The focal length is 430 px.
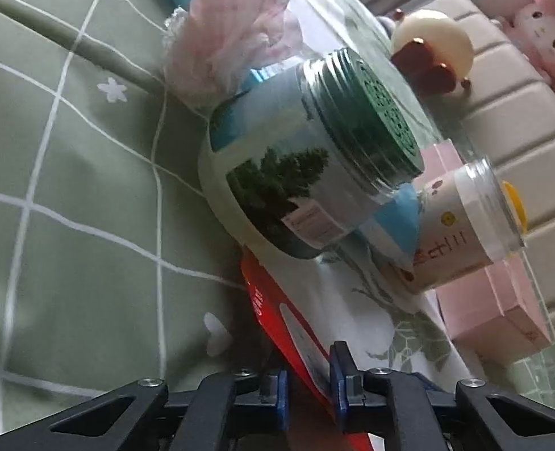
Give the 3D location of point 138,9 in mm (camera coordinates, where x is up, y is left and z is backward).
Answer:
(117, 76, -201)

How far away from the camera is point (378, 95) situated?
0.553ft

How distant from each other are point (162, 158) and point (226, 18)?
0.064 metres

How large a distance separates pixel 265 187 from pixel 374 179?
0.042 m

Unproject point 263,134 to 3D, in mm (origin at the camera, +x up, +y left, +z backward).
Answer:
(35, 6, -160)

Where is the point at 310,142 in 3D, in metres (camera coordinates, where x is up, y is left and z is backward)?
(0.030, -0.012, -0.155)

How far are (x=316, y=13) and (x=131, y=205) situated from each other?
20.04 inches

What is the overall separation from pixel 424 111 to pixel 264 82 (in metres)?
0.785

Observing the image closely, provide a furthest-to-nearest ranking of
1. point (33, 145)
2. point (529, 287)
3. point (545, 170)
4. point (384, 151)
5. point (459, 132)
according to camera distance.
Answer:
1. point (459, 132)
2. point (545, 170)
3. point (529, 287)
4. point (384, 151)
5. point (33, 145)

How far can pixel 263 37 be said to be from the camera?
0.175 meters

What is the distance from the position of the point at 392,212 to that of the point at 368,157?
0.092 metres

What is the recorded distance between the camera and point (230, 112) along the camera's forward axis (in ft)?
0.570

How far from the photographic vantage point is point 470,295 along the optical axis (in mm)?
328

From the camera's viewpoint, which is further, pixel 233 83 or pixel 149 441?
pixel 233 83

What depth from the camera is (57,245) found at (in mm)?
108

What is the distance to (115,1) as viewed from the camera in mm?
187

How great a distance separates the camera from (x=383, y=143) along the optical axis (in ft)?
0.506

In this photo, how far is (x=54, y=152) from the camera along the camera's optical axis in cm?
12.1

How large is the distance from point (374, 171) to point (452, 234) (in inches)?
5.15

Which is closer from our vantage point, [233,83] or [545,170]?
[233,83]

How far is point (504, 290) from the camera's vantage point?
1.017 ft

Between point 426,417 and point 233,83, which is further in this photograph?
point 233,83

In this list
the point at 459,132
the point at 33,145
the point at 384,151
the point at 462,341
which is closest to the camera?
the point at 33,145
